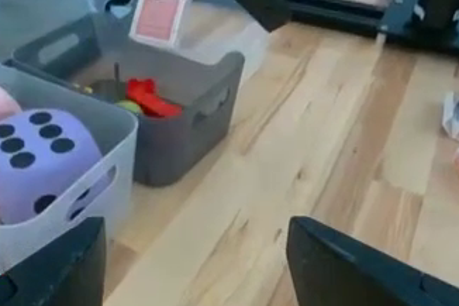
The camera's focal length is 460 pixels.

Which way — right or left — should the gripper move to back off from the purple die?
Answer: right
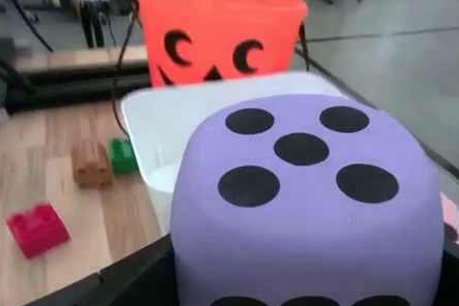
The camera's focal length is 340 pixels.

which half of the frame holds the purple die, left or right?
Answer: right
